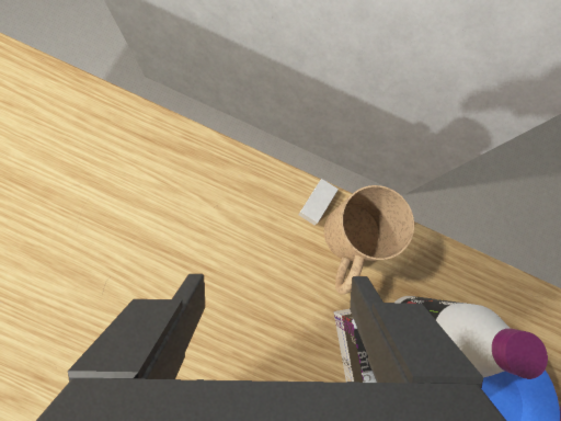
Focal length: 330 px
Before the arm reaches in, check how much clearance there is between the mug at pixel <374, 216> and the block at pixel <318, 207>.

about 0.008 m

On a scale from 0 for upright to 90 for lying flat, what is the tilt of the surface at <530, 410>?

about 61 degrees

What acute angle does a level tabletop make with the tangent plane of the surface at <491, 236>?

about 0 degrees

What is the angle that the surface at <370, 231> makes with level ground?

about 0 degrees

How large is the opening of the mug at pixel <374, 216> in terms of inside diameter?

about 0.068 m

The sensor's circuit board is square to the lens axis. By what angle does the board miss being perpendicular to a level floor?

about 78 degrees

